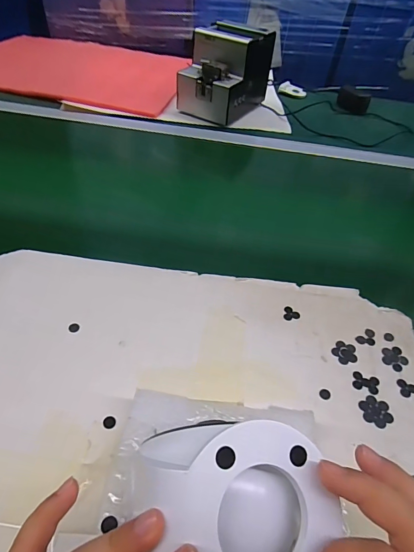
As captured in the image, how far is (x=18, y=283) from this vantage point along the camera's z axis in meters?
0.393

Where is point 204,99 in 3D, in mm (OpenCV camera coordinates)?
(-4, -356, 717)

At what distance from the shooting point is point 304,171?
1.185m

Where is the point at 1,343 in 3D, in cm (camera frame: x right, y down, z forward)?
(-20.2, 6.6, 34.9)

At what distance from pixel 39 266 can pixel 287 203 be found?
3.237ft

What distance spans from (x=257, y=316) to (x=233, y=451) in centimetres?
23.1

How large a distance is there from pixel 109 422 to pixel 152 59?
3.155 feet

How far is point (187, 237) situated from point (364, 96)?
0.717 metres

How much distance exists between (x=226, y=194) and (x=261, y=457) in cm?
115.8

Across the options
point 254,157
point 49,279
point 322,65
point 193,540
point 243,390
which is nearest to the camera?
point 193,540

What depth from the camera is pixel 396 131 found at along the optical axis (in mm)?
767

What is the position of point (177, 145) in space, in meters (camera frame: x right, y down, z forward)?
(-0.100, -0.443, 1.211)

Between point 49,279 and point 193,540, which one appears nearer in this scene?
point 193,540

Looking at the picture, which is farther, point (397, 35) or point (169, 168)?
point (169, 168)

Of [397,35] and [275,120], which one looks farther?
[397,35]

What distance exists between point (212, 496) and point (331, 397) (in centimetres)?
21.1

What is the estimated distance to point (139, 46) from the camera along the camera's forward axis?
1.014 metres

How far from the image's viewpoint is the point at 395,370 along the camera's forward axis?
36.4cm

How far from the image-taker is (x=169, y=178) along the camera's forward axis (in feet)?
4.133

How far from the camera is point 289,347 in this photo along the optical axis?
0.375m

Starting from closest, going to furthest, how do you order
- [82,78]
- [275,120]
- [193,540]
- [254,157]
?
[193,540] → [275,120] → [82,78] → [254,157]

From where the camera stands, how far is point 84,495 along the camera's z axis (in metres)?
0.264

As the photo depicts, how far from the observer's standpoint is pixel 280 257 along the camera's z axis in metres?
1.306
